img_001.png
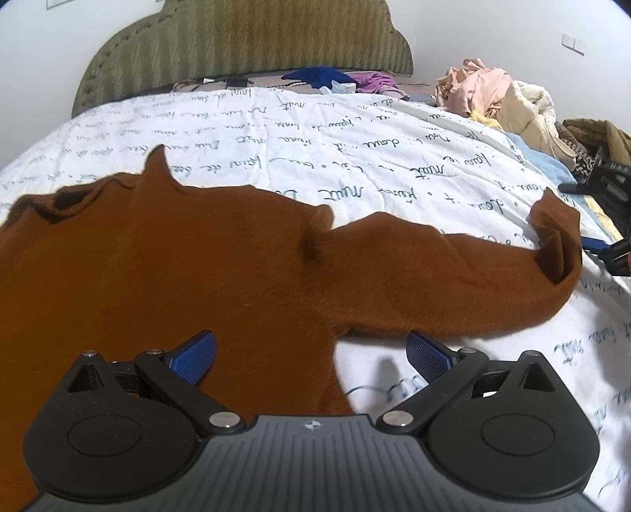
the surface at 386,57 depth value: 60 in
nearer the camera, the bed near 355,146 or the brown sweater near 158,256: the brown sweater
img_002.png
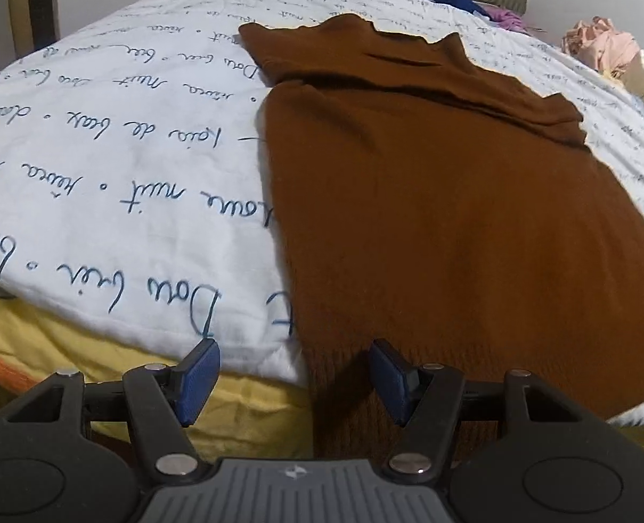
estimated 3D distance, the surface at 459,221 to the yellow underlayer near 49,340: 9 in
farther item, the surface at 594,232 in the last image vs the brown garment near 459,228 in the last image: the surface at 594,232 in the last image
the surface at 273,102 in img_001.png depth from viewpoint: 18 in
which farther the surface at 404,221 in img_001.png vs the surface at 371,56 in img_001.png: the surface at 371,56 in img_001.png
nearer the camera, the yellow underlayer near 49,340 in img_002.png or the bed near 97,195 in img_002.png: the yellow underlayer
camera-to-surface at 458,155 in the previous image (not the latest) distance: 15 in
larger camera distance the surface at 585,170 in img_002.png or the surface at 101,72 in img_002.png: the surface at 585,170 in img_002.png
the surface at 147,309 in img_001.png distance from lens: 6 in
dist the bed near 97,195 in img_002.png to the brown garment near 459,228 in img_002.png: 8 in
